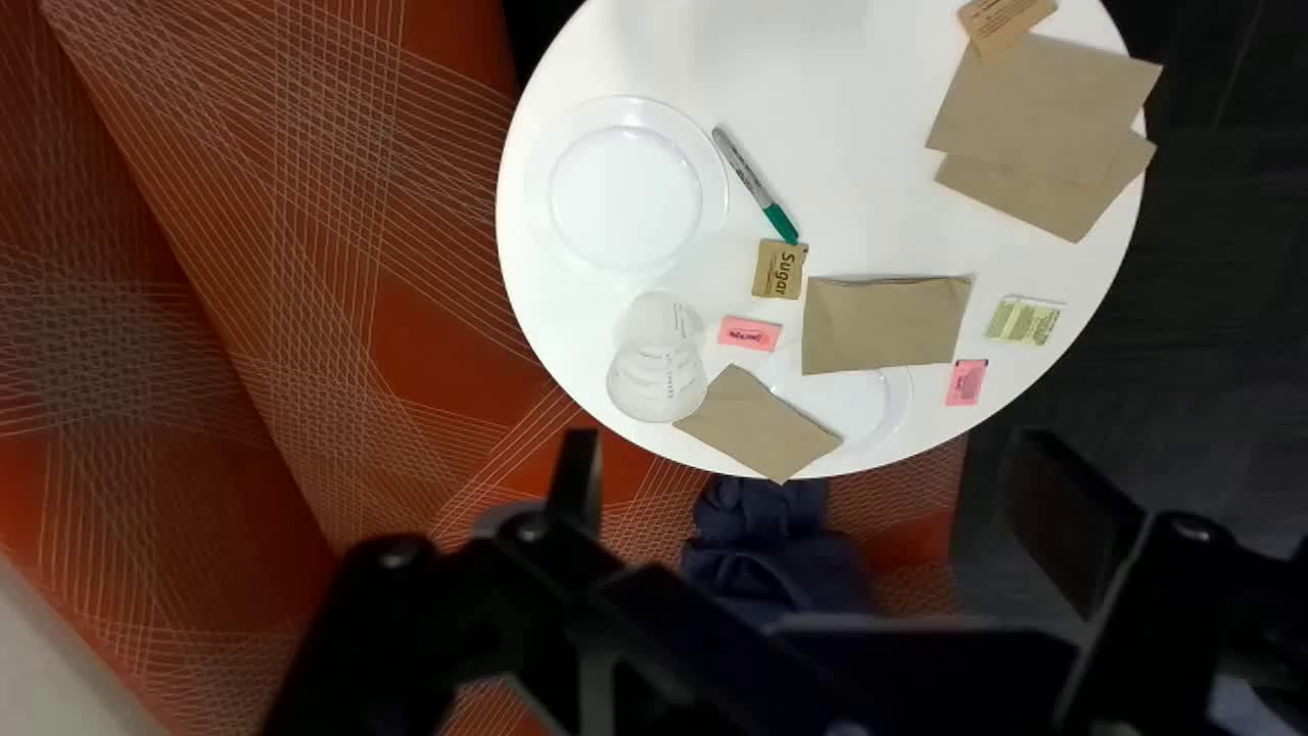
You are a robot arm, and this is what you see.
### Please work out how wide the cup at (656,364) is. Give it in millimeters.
85 mm

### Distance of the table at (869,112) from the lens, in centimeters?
65.0 cm

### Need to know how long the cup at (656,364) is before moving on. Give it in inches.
4.8 in

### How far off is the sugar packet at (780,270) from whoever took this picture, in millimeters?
740 mm

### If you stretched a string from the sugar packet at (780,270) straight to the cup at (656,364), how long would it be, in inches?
6.2 in

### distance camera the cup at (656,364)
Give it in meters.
0.706 m

